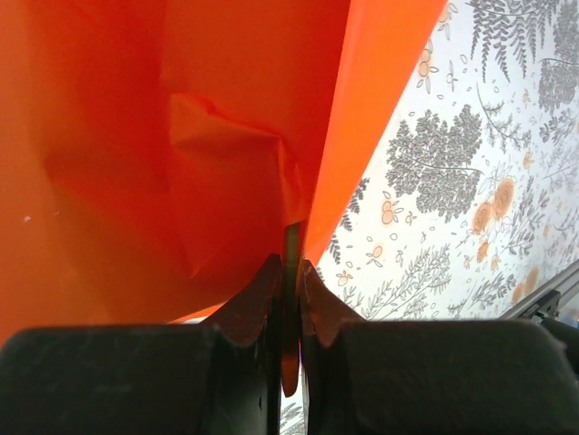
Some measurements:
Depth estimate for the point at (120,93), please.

About 13.0 cm.

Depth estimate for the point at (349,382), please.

About 3.3 cm.

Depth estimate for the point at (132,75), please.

About 13.1 cm.

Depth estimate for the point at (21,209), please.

About 11.7 cm.

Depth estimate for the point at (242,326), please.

About 7.9 cm.

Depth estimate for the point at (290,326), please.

About 11.4 cm.

